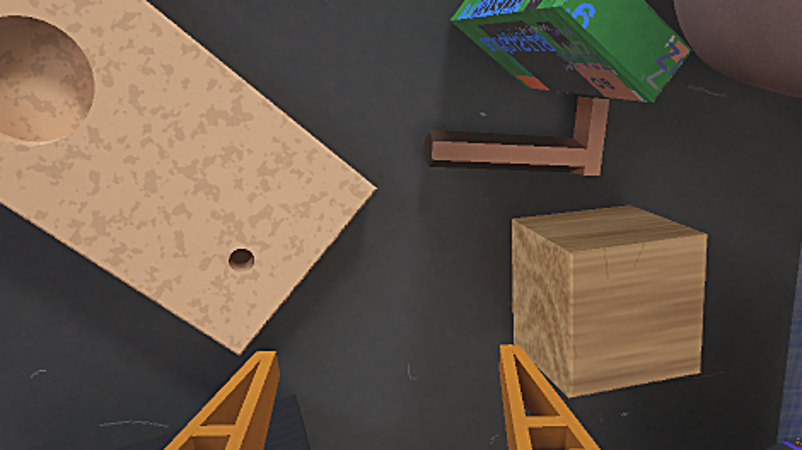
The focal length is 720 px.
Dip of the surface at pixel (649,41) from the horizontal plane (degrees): 0 degrees
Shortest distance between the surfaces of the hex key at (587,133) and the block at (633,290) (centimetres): 1.0 centimeters
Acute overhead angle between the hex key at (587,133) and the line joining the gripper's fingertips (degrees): 6 degrees
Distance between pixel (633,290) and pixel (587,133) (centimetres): 4.1 centimeters
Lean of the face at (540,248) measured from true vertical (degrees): 0 degrees
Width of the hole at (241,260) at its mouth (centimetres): 0.5 centimeters
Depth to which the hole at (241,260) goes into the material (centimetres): 0.7 centimeters
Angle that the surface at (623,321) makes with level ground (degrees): 0 degrees
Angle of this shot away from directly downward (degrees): 19 degrees
